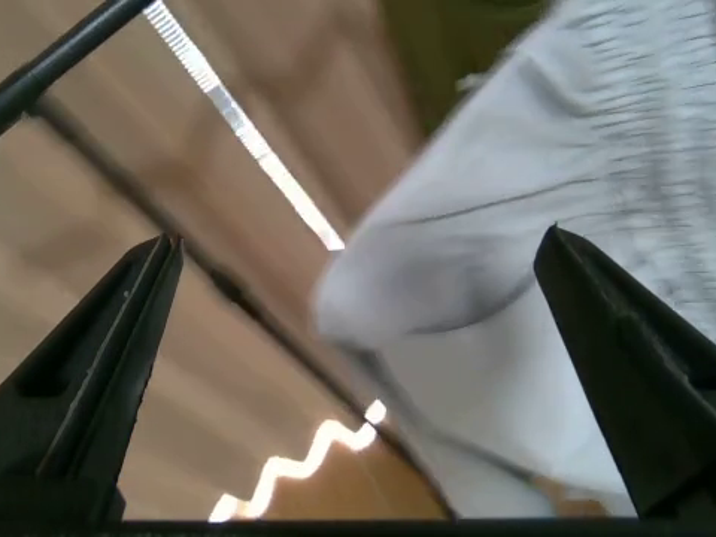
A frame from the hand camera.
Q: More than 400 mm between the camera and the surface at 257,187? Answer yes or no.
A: Yes
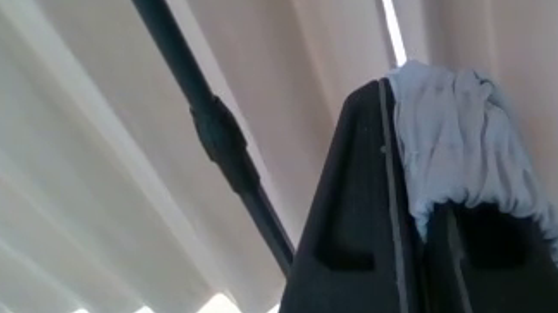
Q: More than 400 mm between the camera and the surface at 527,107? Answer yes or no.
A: Yes
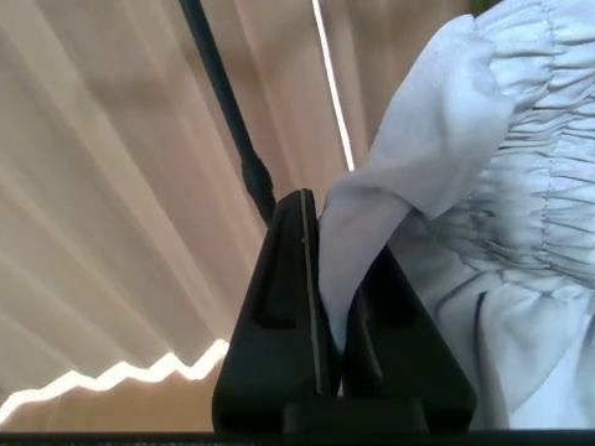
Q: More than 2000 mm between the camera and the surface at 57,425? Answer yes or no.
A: No
